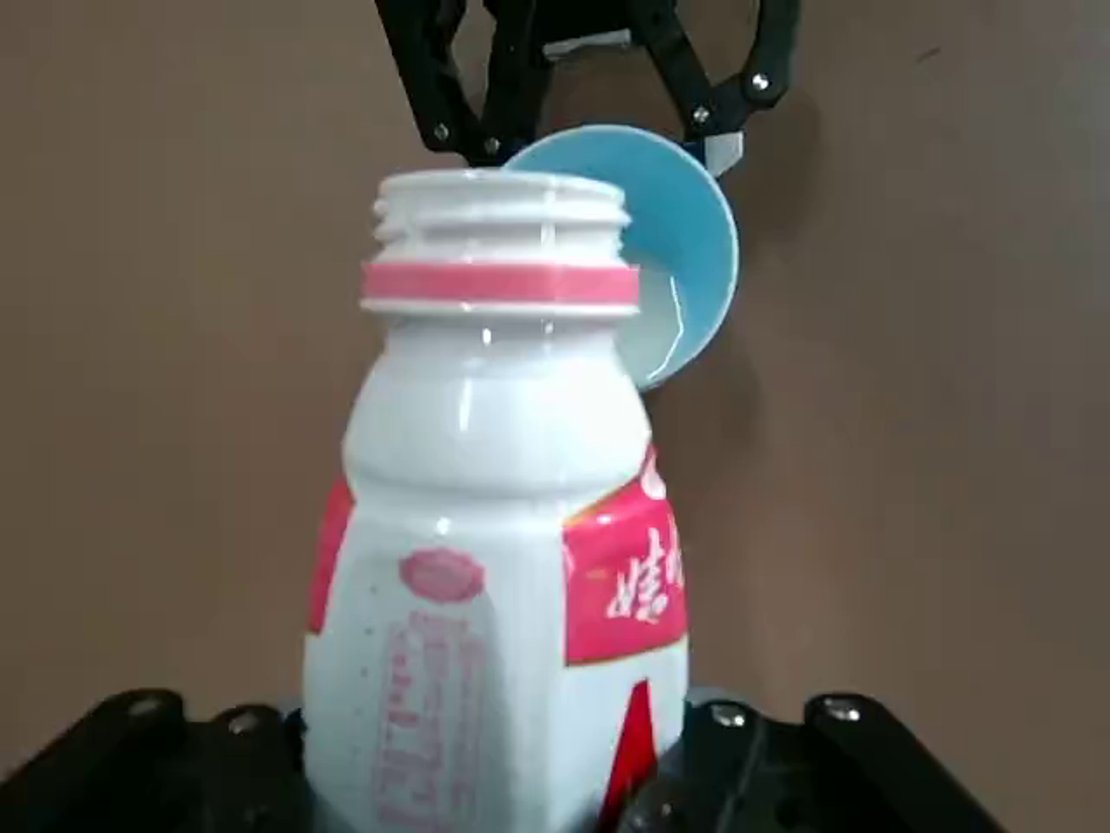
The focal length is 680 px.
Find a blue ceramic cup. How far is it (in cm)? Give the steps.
Pixel: (680, 238)
Opposite edges: (582, 126), (710, 339)
Size in pixels = √((710 - 582)² + (339 - 126)²) = 249 px
Physical size ≈ 6.6 cm
Distance from the camera = focal length × physical size / size in pixels = 680 × 6.6 / 249 = 18.0 cm
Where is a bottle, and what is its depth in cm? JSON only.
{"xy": [495, 651], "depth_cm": 8.3}
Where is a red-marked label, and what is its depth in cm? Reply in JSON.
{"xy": [621, 556], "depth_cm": 8.8}
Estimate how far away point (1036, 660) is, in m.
0.233
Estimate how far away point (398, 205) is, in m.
0.089
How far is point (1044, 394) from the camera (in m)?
0.242
